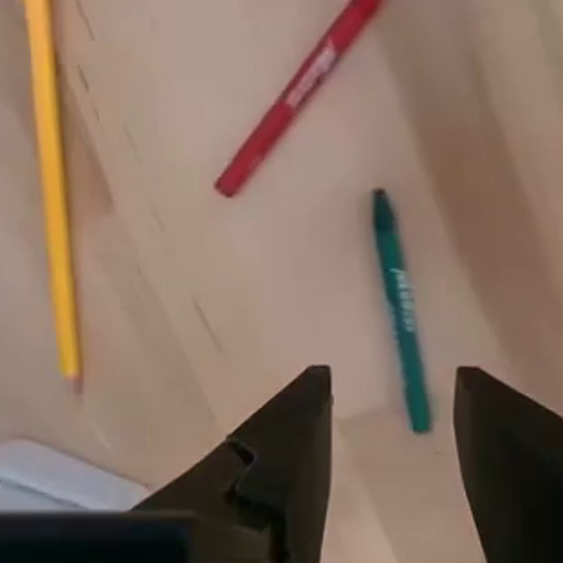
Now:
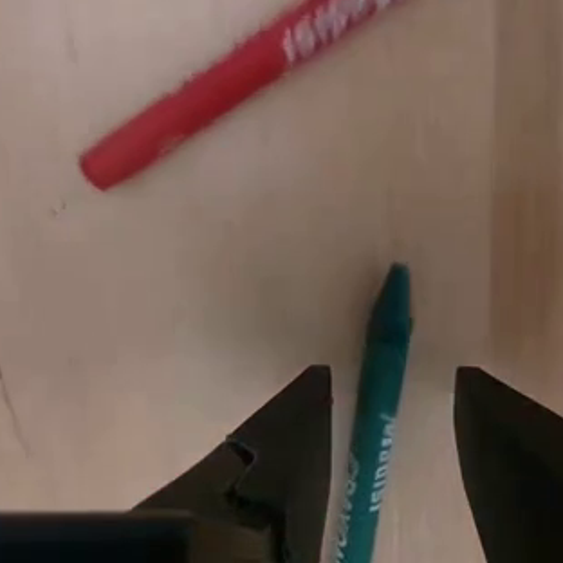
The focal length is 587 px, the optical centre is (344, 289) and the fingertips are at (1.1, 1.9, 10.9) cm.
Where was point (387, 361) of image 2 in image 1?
[389, 242]
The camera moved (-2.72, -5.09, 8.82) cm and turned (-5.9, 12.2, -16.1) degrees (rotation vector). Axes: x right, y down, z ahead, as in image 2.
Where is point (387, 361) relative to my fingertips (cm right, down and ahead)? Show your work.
In image 1: (389, 242)
Lens distortion: small
With the camera's turn undone = (389, 242) rotated by (5.9, -12.2, 16.1) degrees = (285, 178)
Disparity in y = 178 - 361 = -183 px
Pixels from centre = 178 - 289 = -111 px
Depth = (focal length * move down - pixels from centre * move ahead) / disparity = (587 * (-5.09) - (-111) * 8.82) / (-183) = (-2987.83 - (-979.02)) / (-183) = -2008.81 / (-183) = 11.0 cm
Right of the camera = (x - centre x) * depth / focal length = (387 - 344) * 11.0 / 587 = 0.8 cm
Down from the camera = (y - centre y) * depth / focal length = (361 - 289) * 11.0 / 587 = 1.3 cm
From the fingertips = (right, down, depth) - fingertips = (0.8, 1.3, 11.0) - (1.1, 1.9, 10.9) = (-0.3, -0.6, 0.1) cm
Would the fingertips close on that exact spot? yes
